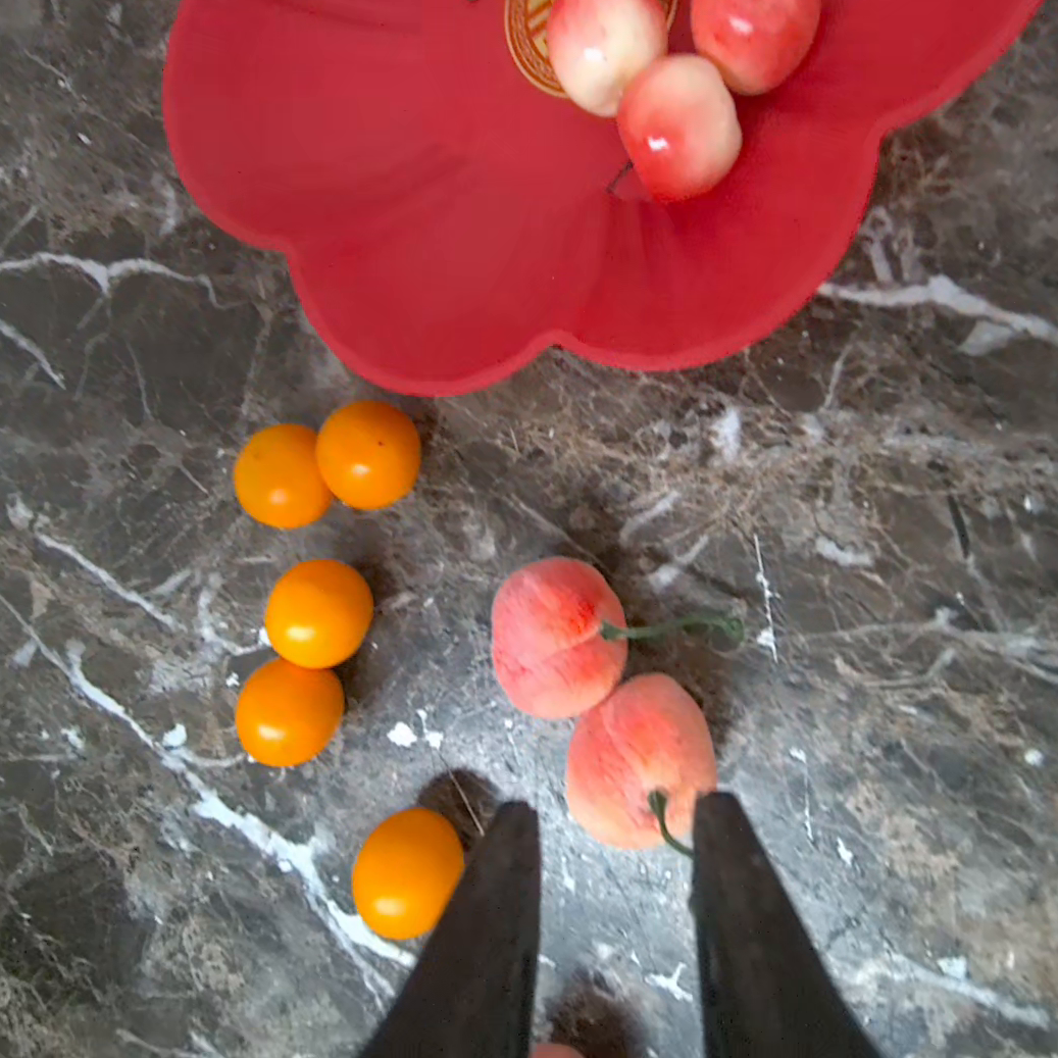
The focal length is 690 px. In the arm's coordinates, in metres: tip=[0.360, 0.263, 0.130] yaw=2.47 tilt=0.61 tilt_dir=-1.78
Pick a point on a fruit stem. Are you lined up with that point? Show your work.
Fruit stem: at (723, 623)
Spot straight below the gripper: (733, 654)
Gap right in the image ≈ -0.003 m
Gap up in the image ≈ 0.008 m
Image right, in the arm's axes = (cos(yaw), sin(yaw)) = (cos(2.47), sin(2.47)) = (-0.783, 0.622)
Image up, in the arm's axes = (-sin(yaw), cos(yaw)) = (-0.622, -0.783)
Move = gap right · image right + gap up · image up = -0.003 · (-0.783, 0.622) + 0.008 · (-0.622, -0.783) = (-0.003, -0.008) m
New position = tip + move = (0.360, 0.263) + (-0.003, -0.008) = (0.357, 0.255) m
Distance to move = √((-0.003)² + (-0.008)²) = 0.009 m
Lined up (within 0.02 m)? 0.009 < 0.02, so yes
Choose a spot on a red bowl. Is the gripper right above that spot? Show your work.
Red bowl: at (369, 139)
Spot straight below the gripper: (733, 654)
Gap right in the image ≈ -0.121 m
Gap up in the image ≈ 0.157 m
Image right, in the arm's axes = (cos(yaw), sin(yaw)) = (cos(2.47), sin(2.47)) = (-0.783, 0.622)
Image up, in the arm's axes = (-sin(yaw), cos(yaw)) = (-0.622, -0.783)
Move = gap right · image right + gap up · image up = -0.121 · (-0.783, 0.622) + 0.157 · (-0.622, -0.783) = (-0.003, -0.198) m
New position = tip + move = (0.360, 0.263) + (-0.003, -0.198) = (0.357, 0.065) m
Distance to move = √((-0.003)² + (-0.198)²) = 0.198 m
Lined up (within 0.02 m)? 0.198 ≥ 0.02, so no
